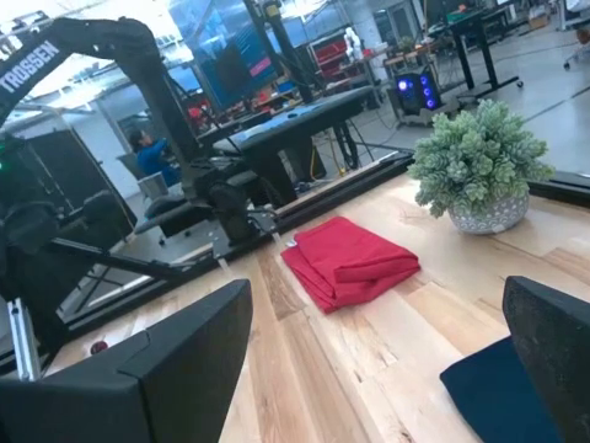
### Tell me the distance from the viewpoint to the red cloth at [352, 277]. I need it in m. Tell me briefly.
The red cloth sits about 0.461 m away.

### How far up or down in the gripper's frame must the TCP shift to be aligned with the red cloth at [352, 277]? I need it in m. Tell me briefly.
The gripper should go 0.165 m down.

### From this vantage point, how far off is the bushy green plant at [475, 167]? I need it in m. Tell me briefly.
Roughly 0.401 m from the viewpoint.

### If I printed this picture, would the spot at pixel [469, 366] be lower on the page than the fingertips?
Yes.

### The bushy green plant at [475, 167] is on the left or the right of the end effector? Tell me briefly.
The answer is right.

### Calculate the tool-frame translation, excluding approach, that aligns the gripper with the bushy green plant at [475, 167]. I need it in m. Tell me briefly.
Shift 0.124 m to the right and 0.033 m down.

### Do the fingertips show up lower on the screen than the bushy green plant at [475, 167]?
Yes.

